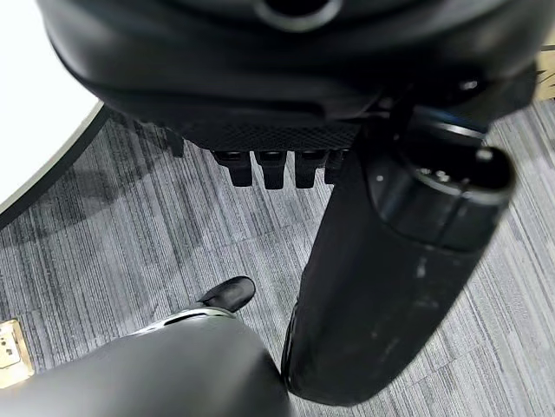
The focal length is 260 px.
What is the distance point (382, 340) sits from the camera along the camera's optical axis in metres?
0.06

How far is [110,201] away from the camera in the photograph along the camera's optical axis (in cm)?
58.6

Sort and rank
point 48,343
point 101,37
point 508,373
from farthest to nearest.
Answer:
1. point 508,373
2. point 48,343
3. point 101,37

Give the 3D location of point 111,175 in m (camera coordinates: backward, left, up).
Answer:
(-0.594, 0.409, 0.102)

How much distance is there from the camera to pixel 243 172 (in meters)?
0.14

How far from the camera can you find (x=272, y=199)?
2.204 ft

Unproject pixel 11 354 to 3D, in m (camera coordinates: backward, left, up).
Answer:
(-0.493, 0.541, -0.255)

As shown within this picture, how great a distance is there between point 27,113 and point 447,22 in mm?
355

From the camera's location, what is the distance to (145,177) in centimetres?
61.0

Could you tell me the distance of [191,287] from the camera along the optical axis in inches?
23.23

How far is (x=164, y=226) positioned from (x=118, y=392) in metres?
0.57

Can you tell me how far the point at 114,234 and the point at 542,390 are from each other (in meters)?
1.22

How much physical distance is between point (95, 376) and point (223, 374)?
4.3cm

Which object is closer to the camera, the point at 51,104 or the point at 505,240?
the point at 51,104

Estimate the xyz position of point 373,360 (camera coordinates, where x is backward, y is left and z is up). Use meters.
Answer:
(-0.061, -0.019, -0.032)

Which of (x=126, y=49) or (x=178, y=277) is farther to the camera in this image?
(x=178, y=277)

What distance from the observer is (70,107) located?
0.831ft

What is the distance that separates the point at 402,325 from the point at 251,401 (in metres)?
0.07

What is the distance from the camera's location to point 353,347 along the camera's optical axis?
6.1cm

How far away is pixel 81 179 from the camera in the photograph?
58.1 centimetres

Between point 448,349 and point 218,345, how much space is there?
79.2 cm

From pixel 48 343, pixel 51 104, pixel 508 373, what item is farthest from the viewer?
pixel 508 373

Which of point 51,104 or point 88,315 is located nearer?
point 51,104
